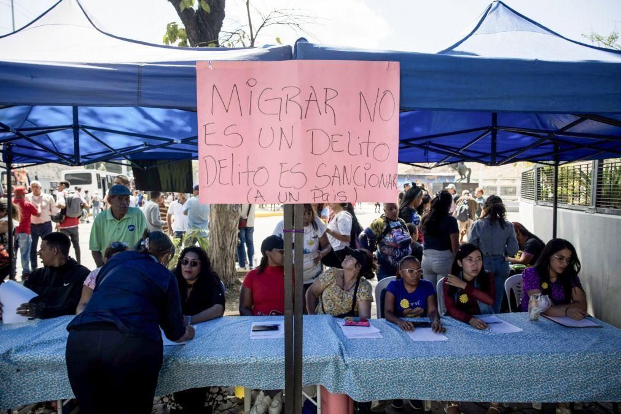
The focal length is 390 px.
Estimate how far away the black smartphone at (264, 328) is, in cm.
275.8
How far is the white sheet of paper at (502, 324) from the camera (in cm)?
285.7
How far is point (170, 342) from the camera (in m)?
2.518
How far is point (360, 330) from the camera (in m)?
2.705
